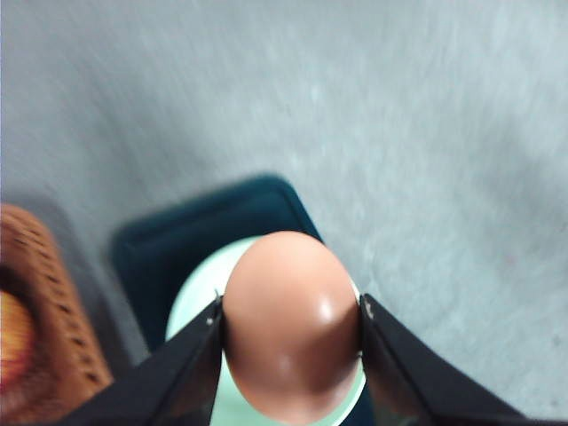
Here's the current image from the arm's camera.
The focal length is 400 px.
Q1. As seen in the photo, which lies farther from the camera: the point at (364, 17) or the bowl near (197, 302)?
A1. The point at (364, 17).

Q2. what depth is the point at (329, 157) at
A2. Roughly 0.402 m.

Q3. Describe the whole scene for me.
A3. Two dark gripper fingers hold a smooth, brownish-orange egg-shaped object over a pale green round dish, which sits on a dark, square-cornered item. At the left edge is part of a brown woven basket with a red and yellow round item in it. The surface below is a mottled grey and mostly bare.

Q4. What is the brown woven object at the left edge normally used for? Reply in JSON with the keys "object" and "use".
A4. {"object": "basket", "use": "holding or carrying things such as fruit"}

Q5. Tell me how far into the scene the egg near (291, 326) sits, measured from the camera.
A5. Roughly 0.109 m.

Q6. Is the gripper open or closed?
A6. Closed around an object

